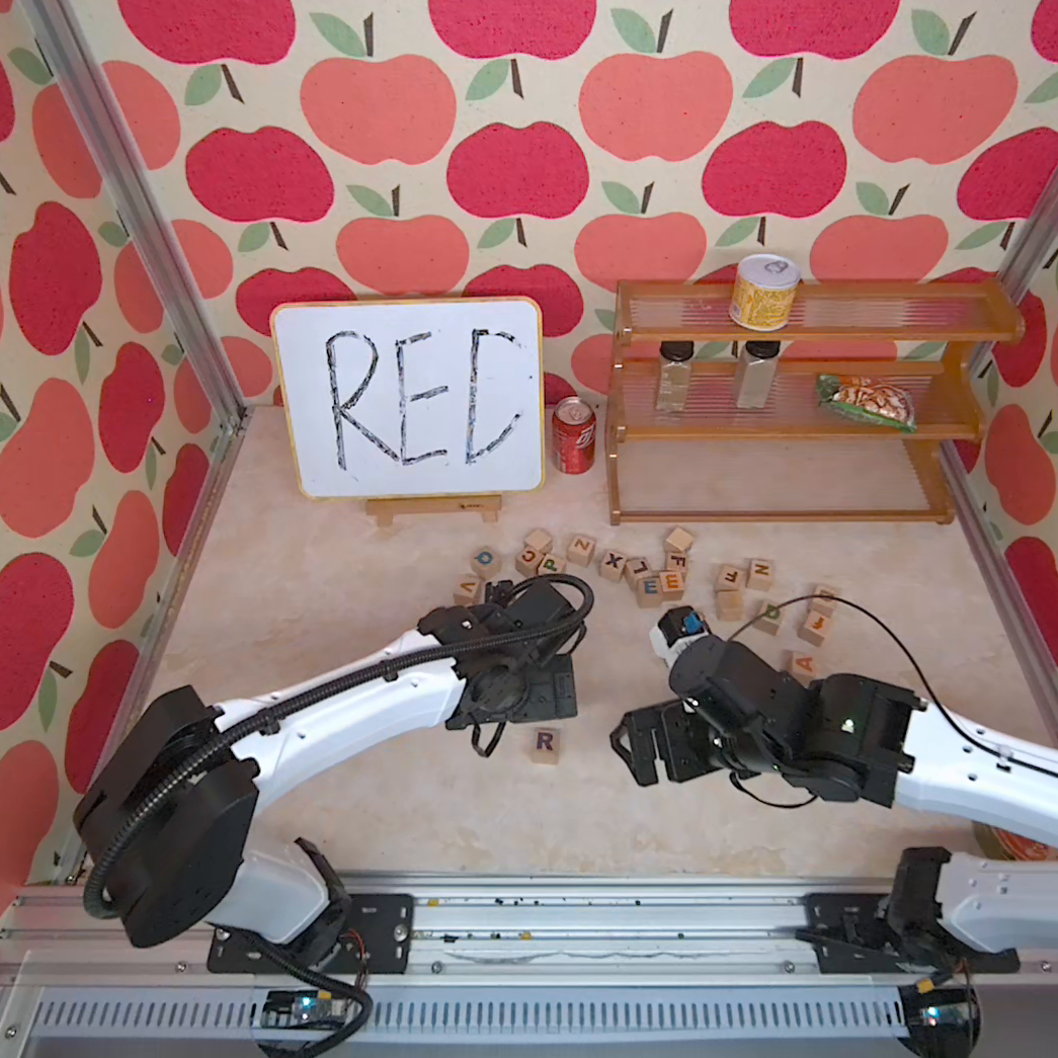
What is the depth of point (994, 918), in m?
0.589
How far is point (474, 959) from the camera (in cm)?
74.1
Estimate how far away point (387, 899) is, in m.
0.771
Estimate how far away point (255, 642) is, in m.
0.964
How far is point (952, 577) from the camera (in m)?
1.037
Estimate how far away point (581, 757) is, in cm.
87.1
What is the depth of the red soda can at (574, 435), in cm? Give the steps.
Physical size ≈ 12.2 cm
Endpoints: (574, 396), (574, 474)
Size in the image = 474 − 396 = 78 px
Focal length ≈ 740 px
Depth = focal length × physical size / size in the image = 740 × 12.2 / 78 = 115.7 cm
